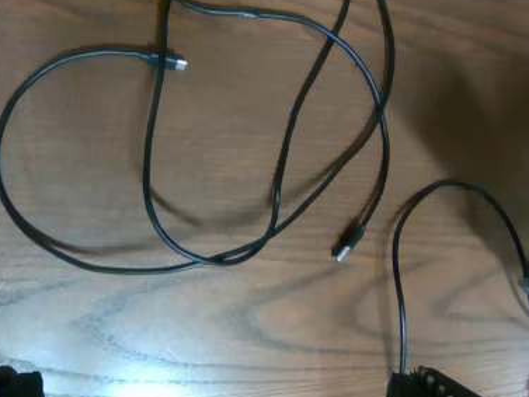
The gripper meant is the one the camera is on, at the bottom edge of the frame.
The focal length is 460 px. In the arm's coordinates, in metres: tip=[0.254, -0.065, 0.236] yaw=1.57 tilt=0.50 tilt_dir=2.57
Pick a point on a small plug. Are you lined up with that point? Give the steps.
Small plug: at (352, 234)
Spot straight below the gripper: (119, 264)
Error right in the picture ≈ 0.187 m
Error up in the picture ≈ 0.022 m
Picture right, in the arm's axes = (cos(yaw), sin(yaw)) = (cos(1.57), sin(1.57)) = (0.001, 1.000)
Picture up, in the arm's axes = (-sin(yaw), cos(yaw)) = (-1.000, 0.001)
Move = error right × picture right + error up × picture up = 0.187 × (0.001, 1.000) + 0.022 × (-1.000, 0.001) = (-0.022, 0.187) m
Target = tip + move = (0.254, -0.065) + (-0.022, 0.187) = (0.232, 0.122) m
Length of the move = √((-0.022)² + 0.187²) = 0.188 m
Lined up (within 0.02 m)? 0.188 ≥ 0.02, so no
